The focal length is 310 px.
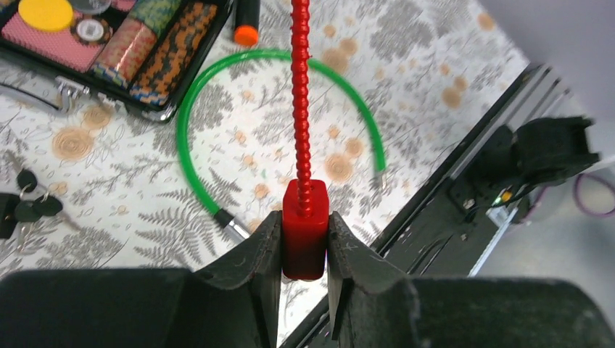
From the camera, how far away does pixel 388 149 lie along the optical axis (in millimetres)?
478

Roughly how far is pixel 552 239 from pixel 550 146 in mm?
237

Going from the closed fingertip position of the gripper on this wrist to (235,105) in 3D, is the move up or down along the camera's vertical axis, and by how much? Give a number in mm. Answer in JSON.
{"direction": "up", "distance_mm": 116}

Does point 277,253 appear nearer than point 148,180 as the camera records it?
Yes

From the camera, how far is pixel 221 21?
0.411 m

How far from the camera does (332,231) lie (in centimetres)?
11.5

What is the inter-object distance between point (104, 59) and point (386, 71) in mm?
395

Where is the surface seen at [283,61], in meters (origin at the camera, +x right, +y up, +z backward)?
(-0.038, 0.171, -0.458)

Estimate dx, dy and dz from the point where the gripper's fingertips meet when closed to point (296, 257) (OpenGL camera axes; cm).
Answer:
(-0.3, -1.3, 2.4)

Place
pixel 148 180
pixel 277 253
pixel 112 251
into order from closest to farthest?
pixel 277 253 → pixel 112 251 → pixel 148 180

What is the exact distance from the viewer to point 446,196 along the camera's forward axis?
48.6cm

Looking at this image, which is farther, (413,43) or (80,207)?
(413,43)

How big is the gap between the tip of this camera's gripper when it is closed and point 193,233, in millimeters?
261

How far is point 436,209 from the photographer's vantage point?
1.560 ft

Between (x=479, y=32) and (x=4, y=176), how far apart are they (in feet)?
2.511

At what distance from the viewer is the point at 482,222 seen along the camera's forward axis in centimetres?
49.5

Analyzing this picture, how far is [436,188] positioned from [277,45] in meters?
0.328

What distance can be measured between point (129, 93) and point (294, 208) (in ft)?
1.035

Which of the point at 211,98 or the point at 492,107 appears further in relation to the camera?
the point at 492,107

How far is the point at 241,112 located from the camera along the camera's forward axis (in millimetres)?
421

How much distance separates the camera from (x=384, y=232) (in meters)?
0.445

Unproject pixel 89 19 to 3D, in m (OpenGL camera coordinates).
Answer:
(-0.260, 0.187, -0.365)

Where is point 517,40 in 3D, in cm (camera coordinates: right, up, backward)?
(43.6, 28.5, -64.5)

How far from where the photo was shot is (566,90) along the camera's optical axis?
2.122ft

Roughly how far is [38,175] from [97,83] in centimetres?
11.9

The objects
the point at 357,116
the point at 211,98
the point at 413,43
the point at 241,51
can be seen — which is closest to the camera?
the point at 211,98

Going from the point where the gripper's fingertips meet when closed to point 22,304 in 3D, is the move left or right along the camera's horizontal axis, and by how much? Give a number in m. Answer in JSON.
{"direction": "left", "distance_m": 0.027}
